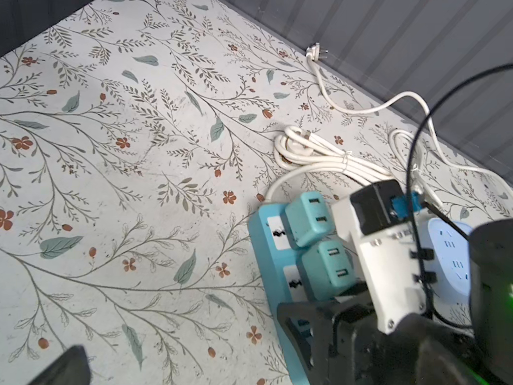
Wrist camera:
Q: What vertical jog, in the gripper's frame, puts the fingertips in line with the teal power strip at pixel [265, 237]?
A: Down: 11.2cm.
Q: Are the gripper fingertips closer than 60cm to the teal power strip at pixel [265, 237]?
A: Yes.
